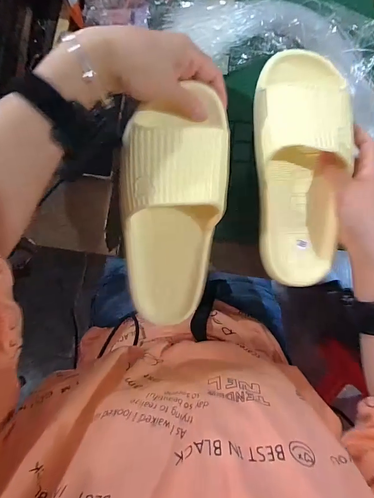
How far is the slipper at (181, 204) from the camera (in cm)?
30.2
